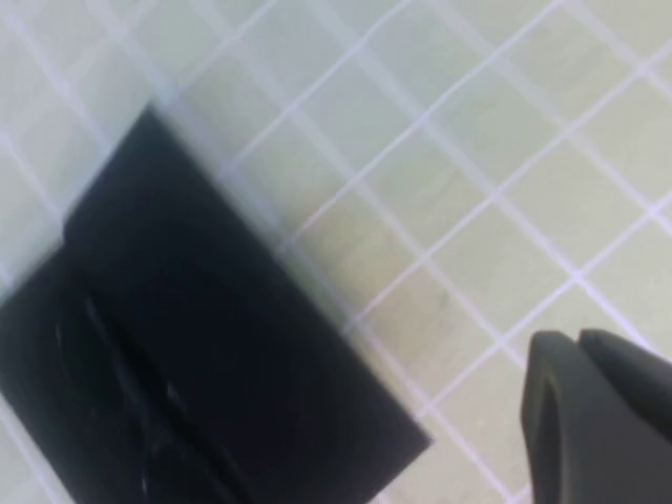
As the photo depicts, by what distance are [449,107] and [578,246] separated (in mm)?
88

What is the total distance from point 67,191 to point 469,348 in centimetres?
22.8

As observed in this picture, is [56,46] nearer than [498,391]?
No

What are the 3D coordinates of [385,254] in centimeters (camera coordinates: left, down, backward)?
(-2.4, -0.5, -29.8)

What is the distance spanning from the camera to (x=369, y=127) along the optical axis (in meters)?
0.313

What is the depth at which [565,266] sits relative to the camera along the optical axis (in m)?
0.275

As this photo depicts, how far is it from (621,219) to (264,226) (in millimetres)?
163

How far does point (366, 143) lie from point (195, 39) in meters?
0.115

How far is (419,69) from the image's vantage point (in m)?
0.312

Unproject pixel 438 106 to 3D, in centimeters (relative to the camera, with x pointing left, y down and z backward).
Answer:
(-5.0, -7.6, -30.6)

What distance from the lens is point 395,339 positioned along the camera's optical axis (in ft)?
0.944

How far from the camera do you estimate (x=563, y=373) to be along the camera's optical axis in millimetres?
89

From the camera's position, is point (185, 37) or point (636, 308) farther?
point (185, 37)

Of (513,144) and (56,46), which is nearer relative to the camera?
(513,144)

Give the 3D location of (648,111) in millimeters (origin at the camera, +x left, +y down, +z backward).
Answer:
(-138, -68, -282)

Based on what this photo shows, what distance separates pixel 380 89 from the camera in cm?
31.5

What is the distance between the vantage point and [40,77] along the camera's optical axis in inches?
14.41

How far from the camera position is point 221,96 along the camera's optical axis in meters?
0.336

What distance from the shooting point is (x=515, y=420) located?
0.268 meters

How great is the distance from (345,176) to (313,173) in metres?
0.017

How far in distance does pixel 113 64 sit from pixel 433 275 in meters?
0.214
